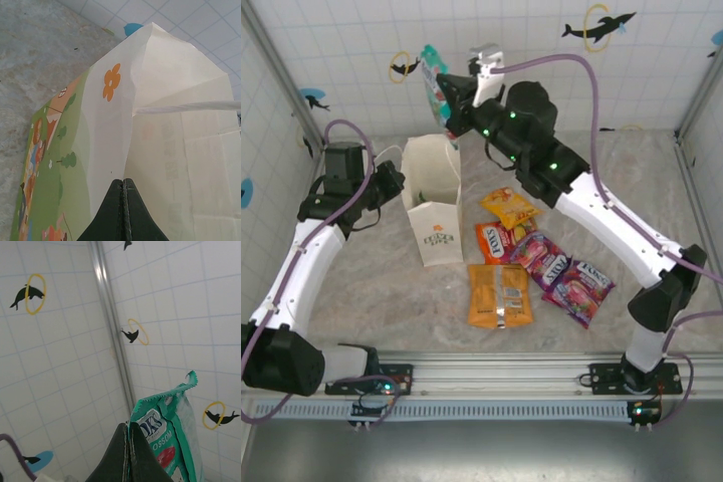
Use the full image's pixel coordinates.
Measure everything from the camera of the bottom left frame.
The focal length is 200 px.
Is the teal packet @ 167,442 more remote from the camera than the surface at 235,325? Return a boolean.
false

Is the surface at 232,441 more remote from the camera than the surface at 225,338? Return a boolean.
true

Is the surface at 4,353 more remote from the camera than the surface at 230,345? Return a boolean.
true

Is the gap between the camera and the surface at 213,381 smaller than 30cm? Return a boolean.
false

